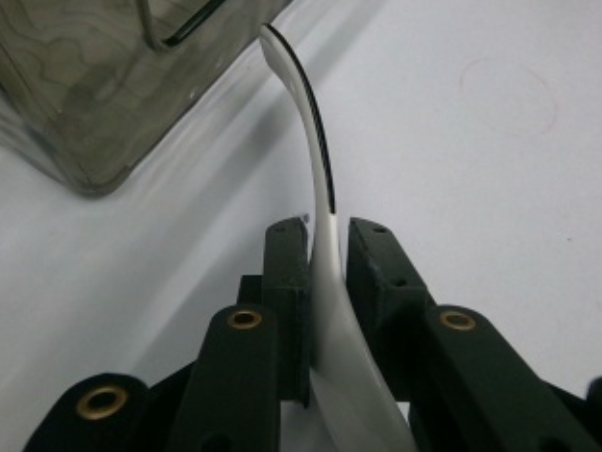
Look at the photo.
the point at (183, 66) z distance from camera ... 12.3 centimetres
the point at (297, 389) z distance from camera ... 7.8 centimetres
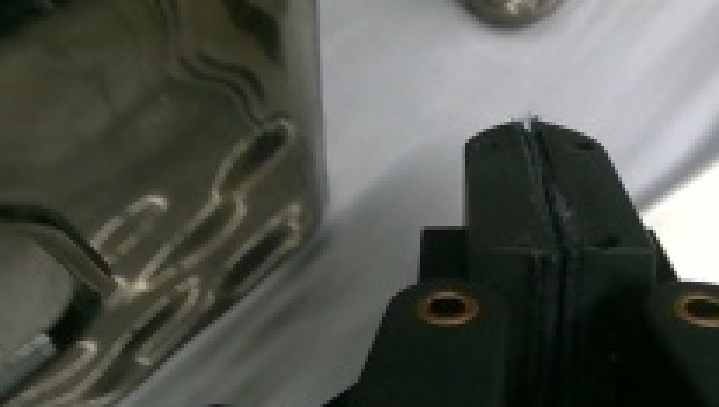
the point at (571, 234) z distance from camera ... 7.7 centimetres
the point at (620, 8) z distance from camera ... 14.1 centimetres
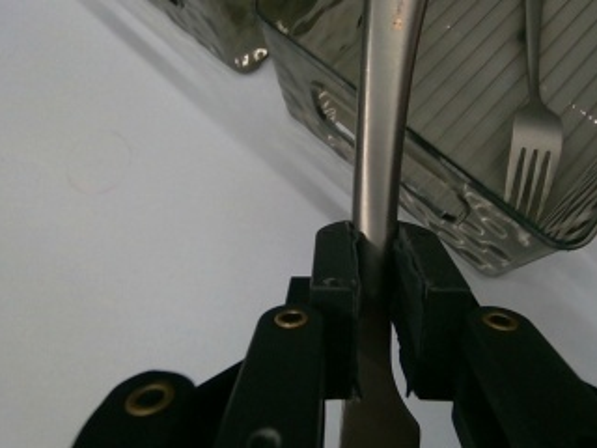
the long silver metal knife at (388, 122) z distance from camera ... 8.6 centimetres
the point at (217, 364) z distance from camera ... 20.3 centimetres
